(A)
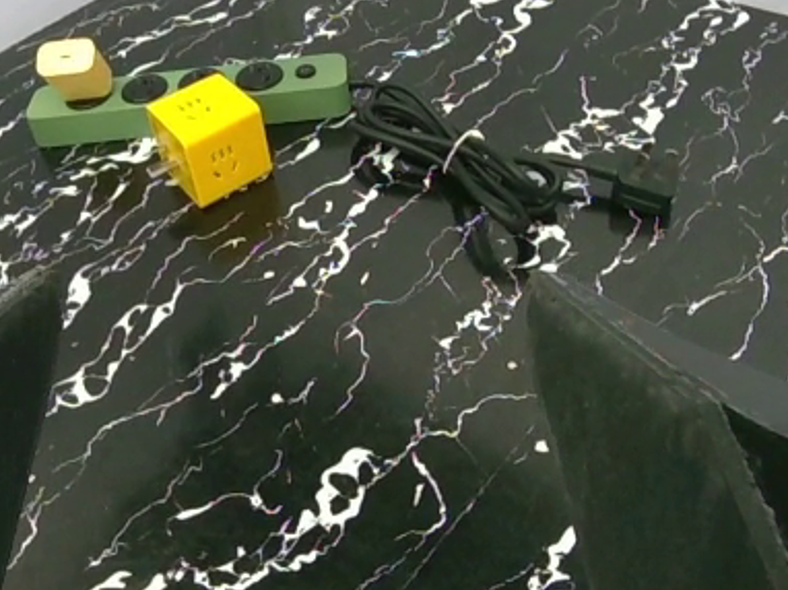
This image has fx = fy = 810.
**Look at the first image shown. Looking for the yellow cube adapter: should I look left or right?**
left

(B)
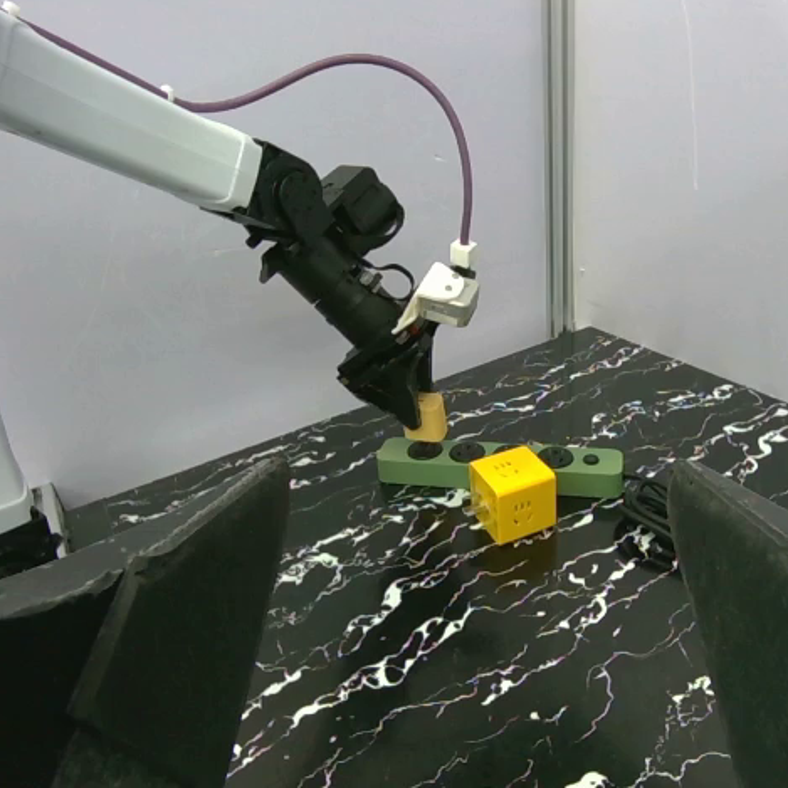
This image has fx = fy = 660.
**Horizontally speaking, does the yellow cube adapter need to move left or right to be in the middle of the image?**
left

